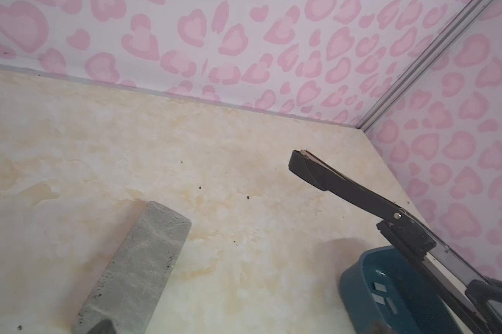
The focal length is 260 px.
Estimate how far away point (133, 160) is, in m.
0.417
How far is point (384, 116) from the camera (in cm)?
85.0
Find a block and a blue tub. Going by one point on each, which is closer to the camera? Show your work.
Block: at (125, 295), depth ≈ 27.4 cm
Blue tub: at (384, 290), depth ≈ 47.9 cm
Comparison: 27.4 < 47.9
Answer: block
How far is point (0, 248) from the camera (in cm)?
28.1
